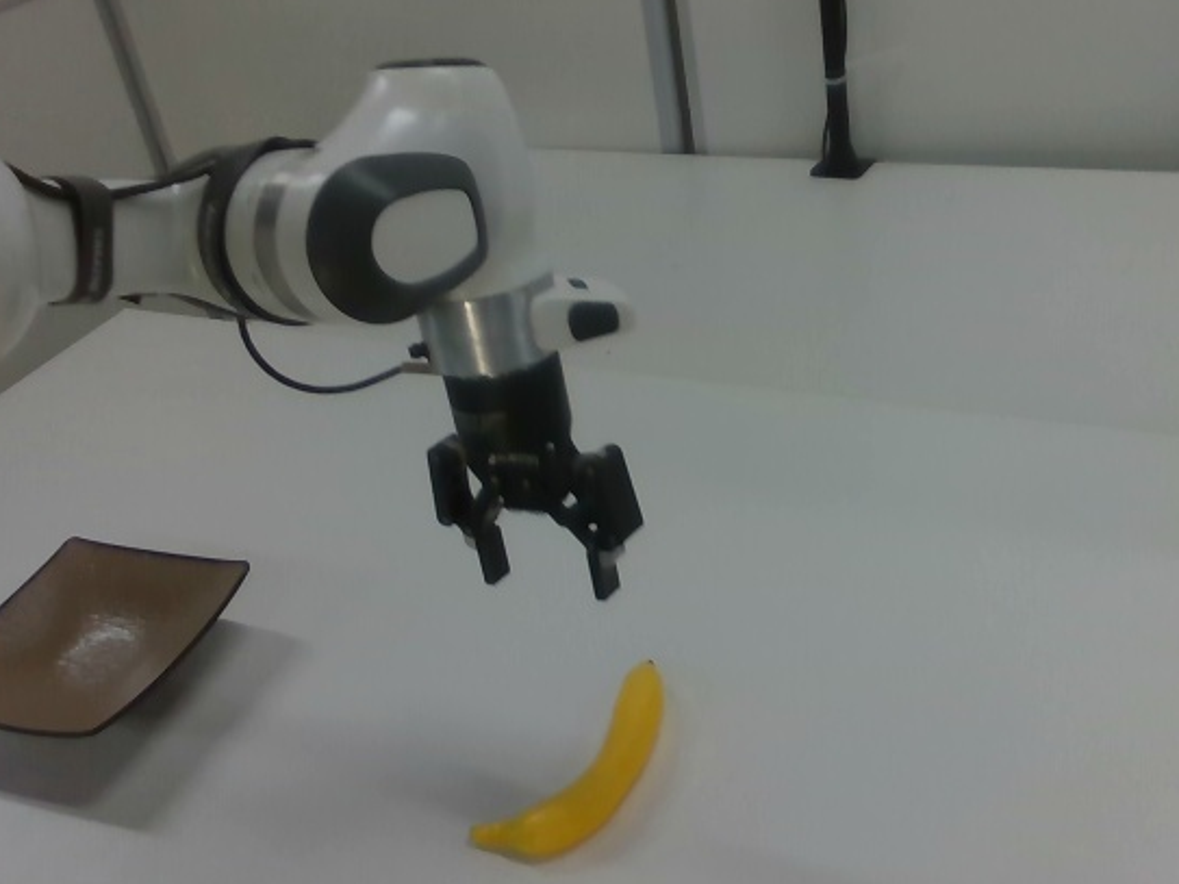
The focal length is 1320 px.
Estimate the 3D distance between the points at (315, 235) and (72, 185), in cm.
13.1
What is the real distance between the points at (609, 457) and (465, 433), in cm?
9.0
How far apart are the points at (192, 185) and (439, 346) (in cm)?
16.4
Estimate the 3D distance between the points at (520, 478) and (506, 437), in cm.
3.8
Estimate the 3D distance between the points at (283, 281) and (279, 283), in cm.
0.5
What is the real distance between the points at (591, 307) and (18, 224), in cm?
33.8
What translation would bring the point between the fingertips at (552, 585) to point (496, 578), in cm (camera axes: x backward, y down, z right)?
-1.6, -0.3, -4.0
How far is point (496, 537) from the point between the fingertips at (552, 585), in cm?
5.2
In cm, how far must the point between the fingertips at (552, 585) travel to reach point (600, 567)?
5.4
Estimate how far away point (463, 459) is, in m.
0.874
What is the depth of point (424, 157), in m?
0.711
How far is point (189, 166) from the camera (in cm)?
75.7
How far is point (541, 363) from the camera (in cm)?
82.2
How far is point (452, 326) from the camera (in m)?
0.776
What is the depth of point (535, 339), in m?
0.789
